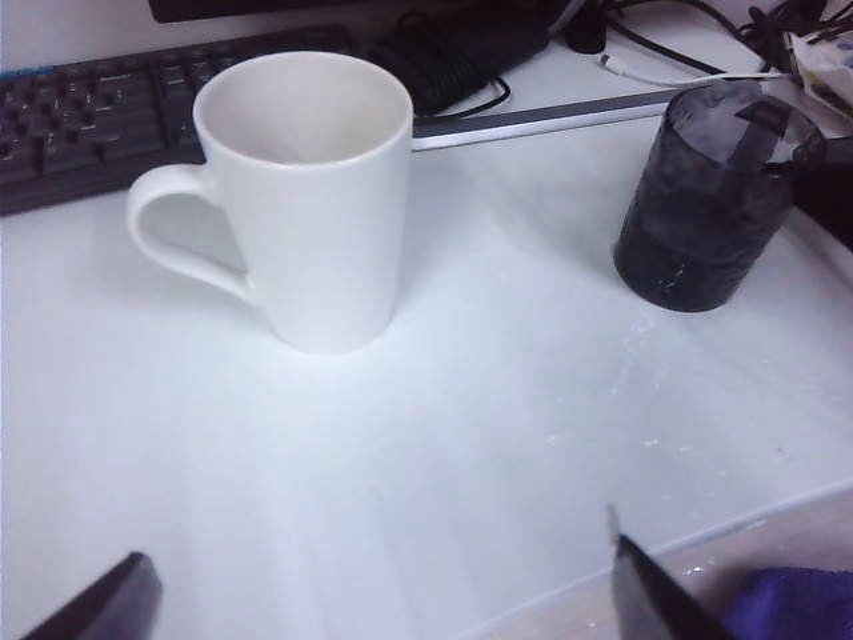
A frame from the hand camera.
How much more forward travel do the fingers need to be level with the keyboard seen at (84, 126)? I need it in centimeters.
~33.2 cm
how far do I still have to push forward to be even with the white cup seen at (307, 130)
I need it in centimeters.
~23.1 cm
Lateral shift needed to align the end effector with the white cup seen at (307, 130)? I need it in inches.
2.2 in to the left
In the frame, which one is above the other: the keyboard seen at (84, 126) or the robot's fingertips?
The keyboard seen at (84, 126)
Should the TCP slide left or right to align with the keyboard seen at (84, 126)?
Left
